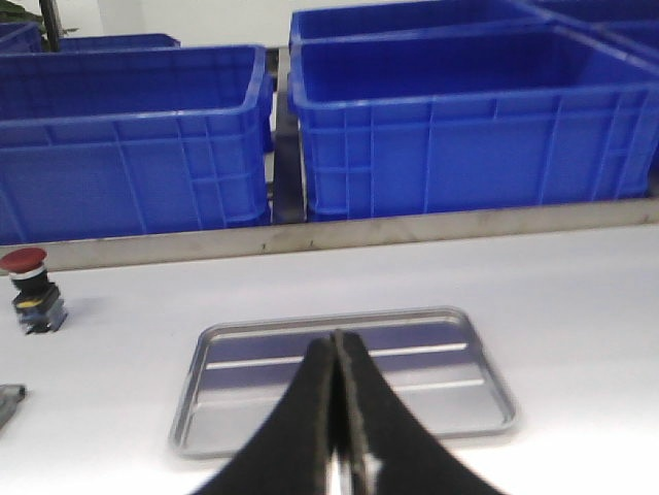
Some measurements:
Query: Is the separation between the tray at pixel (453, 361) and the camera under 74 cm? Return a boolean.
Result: True
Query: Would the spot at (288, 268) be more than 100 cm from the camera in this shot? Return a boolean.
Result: False
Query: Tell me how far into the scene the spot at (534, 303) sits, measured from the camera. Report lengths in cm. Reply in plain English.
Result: Estimated at 45.8 cm.
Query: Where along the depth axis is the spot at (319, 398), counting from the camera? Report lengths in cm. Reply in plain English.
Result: Somewhere near 8.6 cm.
